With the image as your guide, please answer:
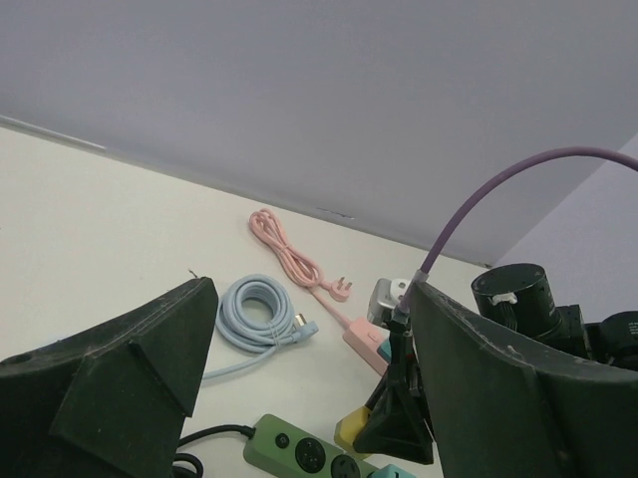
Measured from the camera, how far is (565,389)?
52 mm

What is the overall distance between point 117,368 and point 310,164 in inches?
28.49

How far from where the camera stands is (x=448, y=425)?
101 mm

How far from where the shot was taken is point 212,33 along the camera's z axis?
0.581 meters

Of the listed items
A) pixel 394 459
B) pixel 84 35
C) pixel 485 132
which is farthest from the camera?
pixel 485 132

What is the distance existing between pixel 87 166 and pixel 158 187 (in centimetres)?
11.0

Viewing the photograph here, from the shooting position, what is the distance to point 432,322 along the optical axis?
11.5 centimetres

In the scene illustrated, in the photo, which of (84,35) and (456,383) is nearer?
(456,383)

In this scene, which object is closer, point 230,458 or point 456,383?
point 456,383

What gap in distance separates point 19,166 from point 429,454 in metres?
0.649

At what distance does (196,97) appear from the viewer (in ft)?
2.127

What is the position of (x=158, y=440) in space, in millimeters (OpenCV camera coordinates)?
(-42, 50, 98)

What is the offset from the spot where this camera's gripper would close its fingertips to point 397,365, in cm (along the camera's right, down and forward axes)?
(6.8, 9.0, 18.6)

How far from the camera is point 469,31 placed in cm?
63.1

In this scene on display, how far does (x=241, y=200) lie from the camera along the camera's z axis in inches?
29.52

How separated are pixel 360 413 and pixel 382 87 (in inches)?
21.05

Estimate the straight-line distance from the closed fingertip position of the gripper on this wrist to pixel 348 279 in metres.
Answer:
0.581

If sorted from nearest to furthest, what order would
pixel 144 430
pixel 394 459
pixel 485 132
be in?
pixel 144 430 → pixel 394 459 → pixel 485 132

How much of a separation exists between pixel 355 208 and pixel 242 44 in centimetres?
41.3

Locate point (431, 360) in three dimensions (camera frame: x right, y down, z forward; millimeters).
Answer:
(32, 35, 117)

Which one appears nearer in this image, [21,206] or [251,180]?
[21,206]

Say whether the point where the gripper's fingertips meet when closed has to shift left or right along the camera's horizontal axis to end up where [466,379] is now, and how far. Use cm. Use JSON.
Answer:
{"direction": "right", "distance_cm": 3.7}

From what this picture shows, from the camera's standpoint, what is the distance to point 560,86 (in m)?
0.728

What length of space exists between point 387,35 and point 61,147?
1.818 ft

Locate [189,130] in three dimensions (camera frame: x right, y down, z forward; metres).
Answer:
(-0.237, -0.199, 0.689)

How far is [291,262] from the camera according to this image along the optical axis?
65.9 cm

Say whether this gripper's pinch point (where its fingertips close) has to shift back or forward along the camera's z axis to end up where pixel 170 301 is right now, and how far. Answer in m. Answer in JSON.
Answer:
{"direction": "back", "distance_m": 0.036}
